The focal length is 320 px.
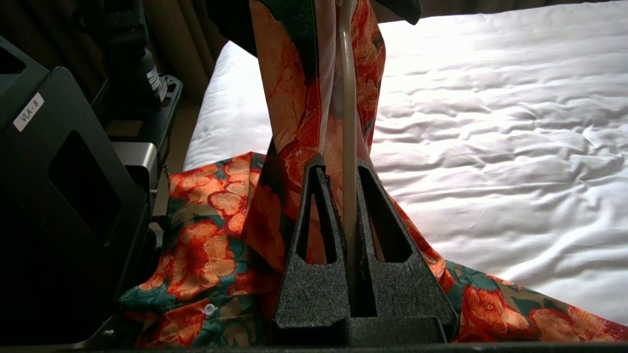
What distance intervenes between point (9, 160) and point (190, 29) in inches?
53.67

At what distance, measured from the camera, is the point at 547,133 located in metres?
0.520

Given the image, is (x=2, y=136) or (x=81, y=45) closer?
(x=2, y=136)

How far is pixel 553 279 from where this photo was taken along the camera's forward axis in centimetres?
35.9

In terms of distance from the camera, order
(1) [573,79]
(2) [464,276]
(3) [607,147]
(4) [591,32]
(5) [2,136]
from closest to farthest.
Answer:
(5) [2,136]
(2) [464,276]
(3) [607,147]
(1) [573,79]
(4) [591,32]

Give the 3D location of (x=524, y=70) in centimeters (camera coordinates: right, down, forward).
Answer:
(42.3, -21.5, 63.6)

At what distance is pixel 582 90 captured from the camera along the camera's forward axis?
1.907ft

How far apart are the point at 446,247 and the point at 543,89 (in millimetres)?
419

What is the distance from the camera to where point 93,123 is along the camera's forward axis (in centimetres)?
34.6

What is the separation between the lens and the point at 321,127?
0.493 feet

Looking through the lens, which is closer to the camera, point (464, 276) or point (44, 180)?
point (44, 180)

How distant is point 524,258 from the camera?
379 mm

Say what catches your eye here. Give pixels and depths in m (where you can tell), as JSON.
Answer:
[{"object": "shirt", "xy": [205, 245], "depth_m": 0.393}, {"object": "bed", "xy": [490, 146], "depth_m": 0.504}, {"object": "hanger", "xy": [348, 146]}]

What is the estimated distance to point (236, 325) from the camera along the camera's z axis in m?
0.336

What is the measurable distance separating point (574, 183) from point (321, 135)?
0.473 metres

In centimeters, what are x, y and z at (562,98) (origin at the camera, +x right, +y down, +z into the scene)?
(44.9, -14.2, 57.1)

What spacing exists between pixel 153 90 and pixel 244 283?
440 mm

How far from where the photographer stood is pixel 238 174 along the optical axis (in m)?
0.486
